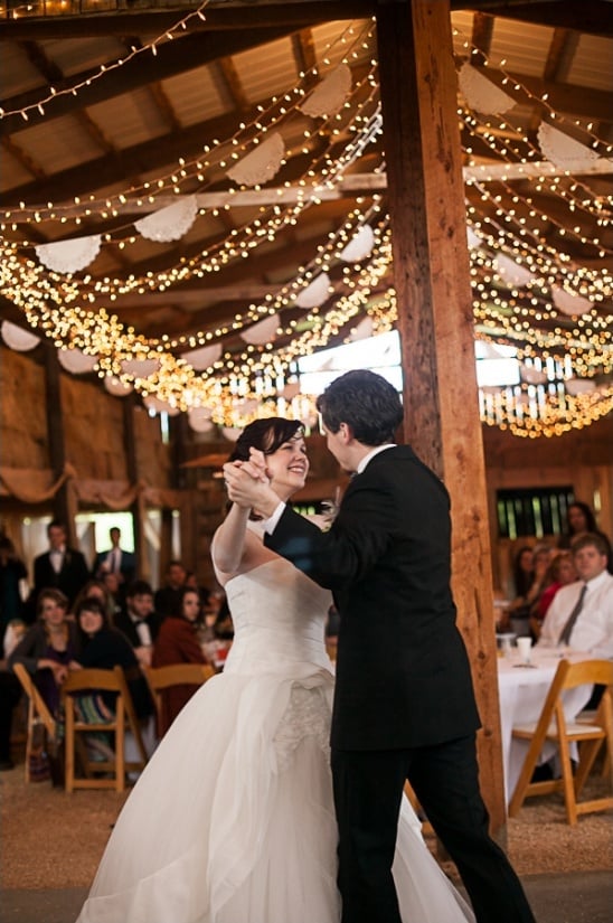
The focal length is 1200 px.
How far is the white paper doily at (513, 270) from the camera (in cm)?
789.5
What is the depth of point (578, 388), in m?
10.91
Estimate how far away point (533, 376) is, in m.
11.45
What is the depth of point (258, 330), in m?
9.25
